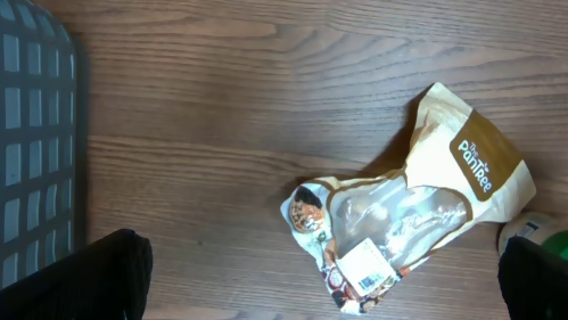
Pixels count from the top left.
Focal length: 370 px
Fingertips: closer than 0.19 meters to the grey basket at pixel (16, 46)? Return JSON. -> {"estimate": false}
